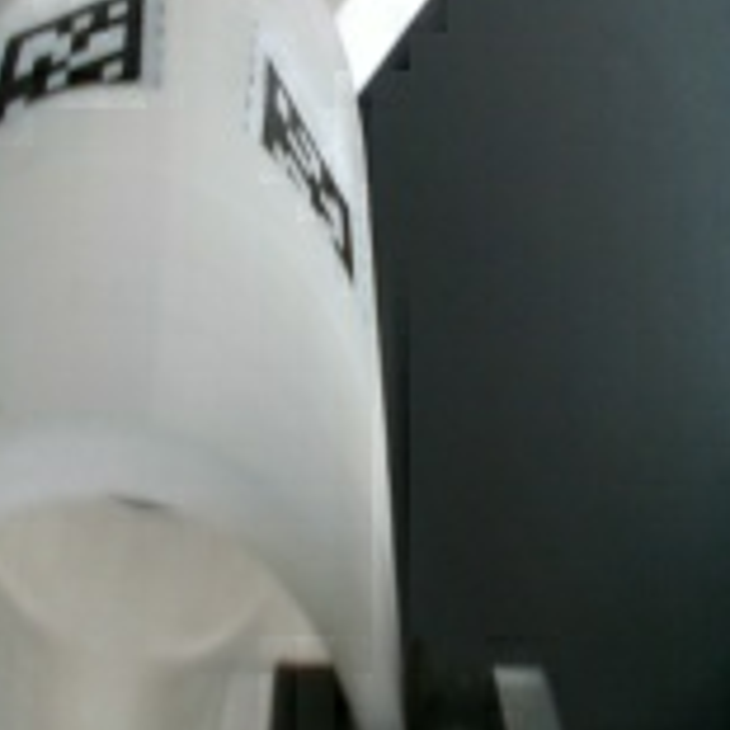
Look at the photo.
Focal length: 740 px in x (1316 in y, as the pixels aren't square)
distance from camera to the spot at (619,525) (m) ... 0.423
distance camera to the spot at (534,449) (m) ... 0.395
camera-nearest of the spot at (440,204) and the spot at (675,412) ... spot at (440,204)
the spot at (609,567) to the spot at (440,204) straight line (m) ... 0.169
